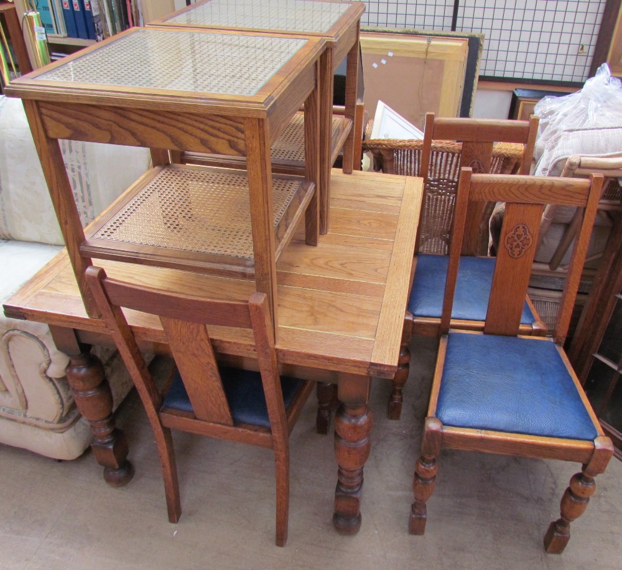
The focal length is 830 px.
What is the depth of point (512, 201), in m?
2.010
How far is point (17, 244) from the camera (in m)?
2.582
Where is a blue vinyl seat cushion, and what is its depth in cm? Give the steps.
Pixel: (510, 387)
Opposite edges: (445, 366), (589, 415)
Apparent span = √((589 − 445)² + (415 − 366)²) = 152 px
Physical span ≈ 36.2 cm
Distance from the camera = focal length × physical span / apparent span = 830 × 36.2 / 152 = 197.7 cm
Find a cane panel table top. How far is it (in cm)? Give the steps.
Pixel: (176, 70)
Opposite edges: (12, 82), (315, 60)
Apparent span = √((315 − 12)² + (82 − 60)²) = 304 px
Physical span ≈ 60.7 cm
Distance from the camera = focal length × physical span / apparent span = 830 × 60.7 / 304 = 165.7 cm
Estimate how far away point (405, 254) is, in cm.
204.9
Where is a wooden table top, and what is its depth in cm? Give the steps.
Pixel: (308, 278)
Opposite edges: (10, 315), (411, 269)
Apparent span = √((411 − 10)² + (315 − 269)²) = 404 px
Physical span ≈ 93.4 cm
Distance from the camera = focal length × physical span / apparent span = 830 × 93.4 / 404 = 191.9 cm
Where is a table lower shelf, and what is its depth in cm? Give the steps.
Pixel: (194, 221)
Opposite edges: (86, 234), (306, 206)
Apparent span = √((306 − 86)² + (234 − 206)²) = 222 px
Physical span ≈ 50.7 cm
Distance from the camera = focal length × physical span / apparent span = 830 × 50.7 / 222 = 189.6 cm
